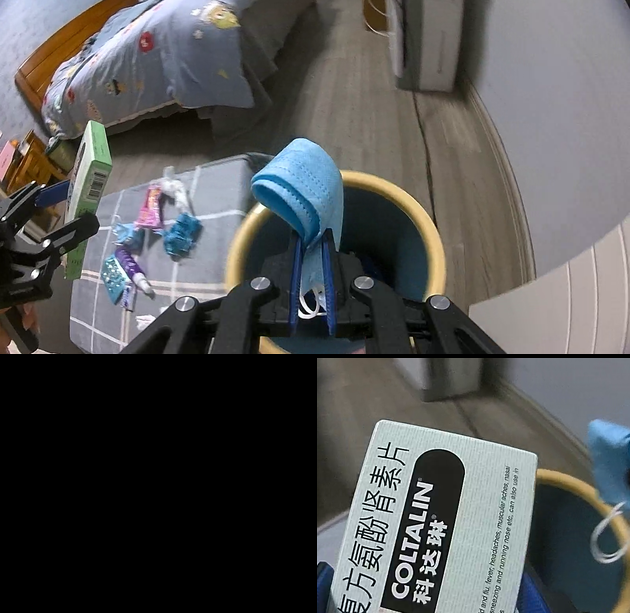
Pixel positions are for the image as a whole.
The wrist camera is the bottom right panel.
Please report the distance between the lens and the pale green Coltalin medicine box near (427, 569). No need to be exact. The pale green Coltalin medicine box near (427, 569) sits about 0.10 m away.
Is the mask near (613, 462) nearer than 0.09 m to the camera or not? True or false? False.
